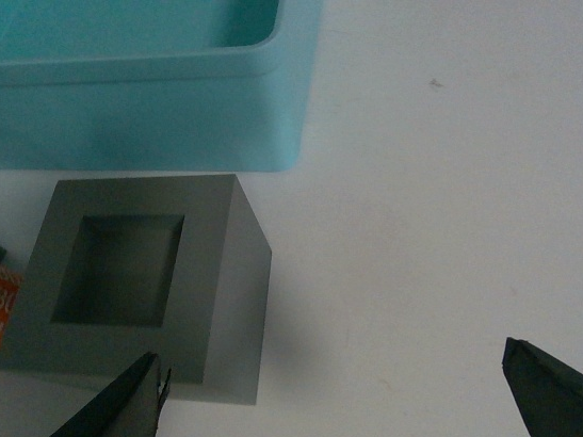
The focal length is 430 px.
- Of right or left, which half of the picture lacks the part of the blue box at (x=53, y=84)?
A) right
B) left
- A
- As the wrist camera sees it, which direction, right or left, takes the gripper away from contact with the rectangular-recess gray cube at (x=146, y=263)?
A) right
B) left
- A
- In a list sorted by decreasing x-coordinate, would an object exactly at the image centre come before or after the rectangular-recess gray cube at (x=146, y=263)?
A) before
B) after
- A
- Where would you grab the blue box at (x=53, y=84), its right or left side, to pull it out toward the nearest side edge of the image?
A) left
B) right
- A
